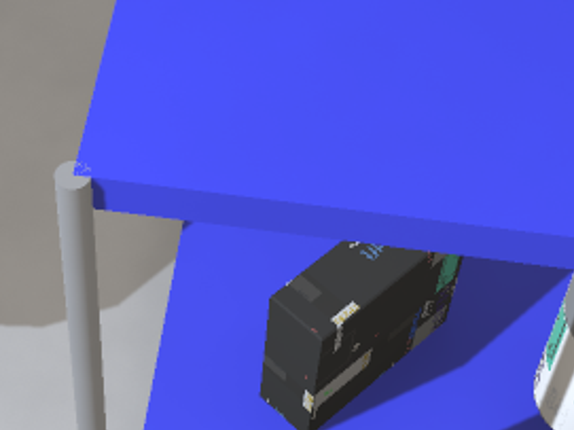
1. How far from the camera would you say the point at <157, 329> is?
Roughly 65.2 cm
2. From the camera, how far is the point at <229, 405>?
Roughly 61.7 cm
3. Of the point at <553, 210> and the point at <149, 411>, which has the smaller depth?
The point at <553, 210>
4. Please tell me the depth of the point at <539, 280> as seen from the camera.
Roughly 66.7 cm
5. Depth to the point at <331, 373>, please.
Roughly 58.3 cm
